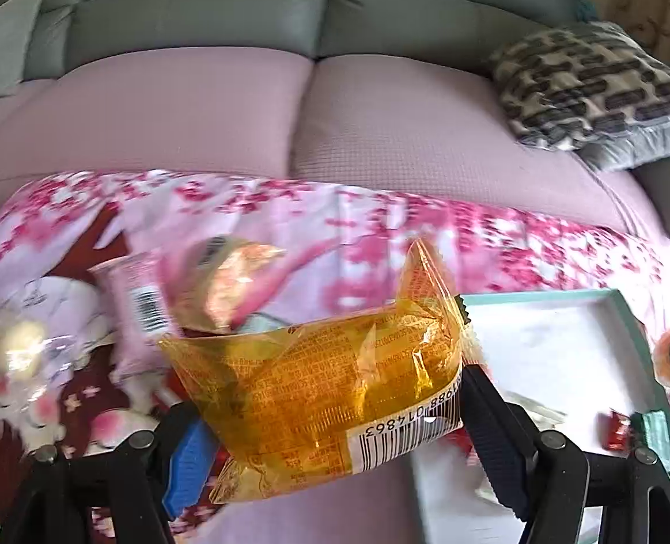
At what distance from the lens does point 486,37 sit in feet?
2.324

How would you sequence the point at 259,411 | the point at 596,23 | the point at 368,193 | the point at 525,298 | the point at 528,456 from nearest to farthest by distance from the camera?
1. the point at 528,456
2. the point at 259,411
3. the point at 525,298
4. the point at 368,193
5. the point at 596,23

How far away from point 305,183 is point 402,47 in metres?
0.614

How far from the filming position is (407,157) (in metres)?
0.453

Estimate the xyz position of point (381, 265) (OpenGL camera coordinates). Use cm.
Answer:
(4.3, 0.6, -32.7)

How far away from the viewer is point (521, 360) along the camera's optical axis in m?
0.277

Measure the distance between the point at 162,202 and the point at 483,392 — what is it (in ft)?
1.174

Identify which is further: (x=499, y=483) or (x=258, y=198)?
(x=258, y=198)

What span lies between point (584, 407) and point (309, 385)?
0.983 ft

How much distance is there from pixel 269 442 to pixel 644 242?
0.652 meters

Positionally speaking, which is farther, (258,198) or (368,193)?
(368,193)

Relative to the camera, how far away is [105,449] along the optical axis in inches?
7.72

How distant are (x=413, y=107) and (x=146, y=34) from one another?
0.722 metres

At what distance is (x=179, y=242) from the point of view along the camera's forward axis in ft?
1.021

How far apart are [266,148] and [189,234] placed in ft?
0.705

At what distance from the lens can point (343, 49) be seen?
0.774 meters

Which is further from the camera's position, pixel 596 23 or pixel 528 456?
pixel 596 23

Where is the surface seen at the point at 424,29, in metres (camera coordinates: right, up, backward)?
(0.219, 0.610, -0.714)

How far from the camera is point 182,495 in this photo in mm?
66

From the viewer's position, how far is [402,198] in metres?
0.398

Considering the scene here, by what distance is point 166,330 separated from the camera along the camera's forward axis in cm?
23.6

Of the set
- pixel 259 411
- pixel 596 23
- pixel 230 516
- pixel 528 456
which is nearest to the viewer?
pixel 528 456

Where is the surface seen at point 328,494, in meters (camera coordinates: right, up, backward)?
(-0.005, -0.149, -0.203)
